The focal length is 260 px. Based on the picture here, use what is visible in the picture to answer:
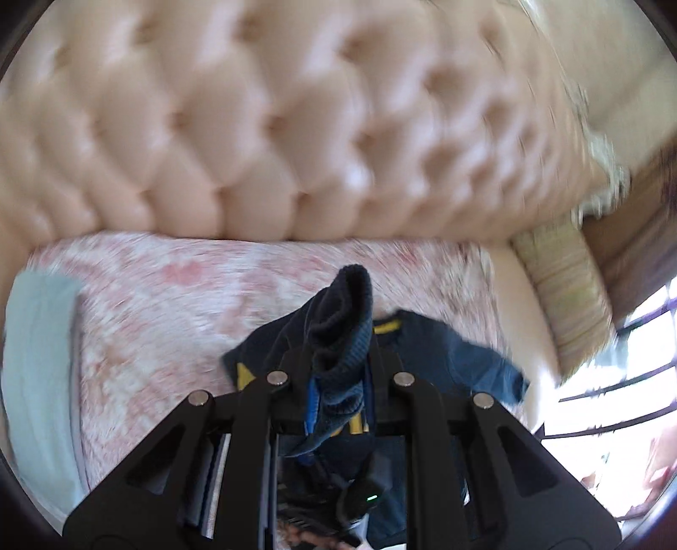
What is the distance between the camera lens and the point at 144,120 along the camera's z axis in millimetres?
213

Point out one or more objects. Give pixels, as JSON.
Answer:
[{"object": "pale blue folded cloth", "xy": [38, 364]}]

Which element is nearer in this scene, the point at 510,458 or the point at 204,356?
the point at 510,458

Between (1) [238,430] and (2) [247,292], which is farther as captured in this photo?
(2) [247,292]

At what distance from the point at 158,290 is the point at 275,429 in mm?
368

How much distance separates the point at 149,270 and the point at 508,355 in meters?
0.811

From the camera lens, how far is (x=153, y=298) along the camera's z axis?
12.57 inches

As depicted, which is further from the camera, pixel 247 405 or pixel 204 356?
pixel 204 356

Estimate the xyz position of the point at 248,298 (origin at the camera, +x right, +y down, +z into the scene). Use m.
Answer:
(-0.137, 0.046, 0.382)

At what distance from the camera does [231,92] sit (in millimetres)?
247

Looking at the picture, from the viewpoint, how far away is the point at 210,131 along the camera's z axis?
0.923 ft

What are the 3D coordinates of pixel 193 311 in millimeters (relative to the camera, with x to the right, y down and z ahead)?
(-214, 63, 341)

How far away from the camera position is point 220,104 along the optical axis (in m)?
0.255

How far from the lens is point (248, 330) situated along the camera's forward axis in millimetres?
353

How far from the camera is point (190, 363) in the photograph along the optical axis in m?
0.300

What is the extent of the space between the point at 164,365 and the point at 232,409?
1.016 ft

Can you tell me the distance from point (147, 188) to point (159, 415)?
1.047 feet

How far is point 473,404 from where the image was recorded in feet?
0.203
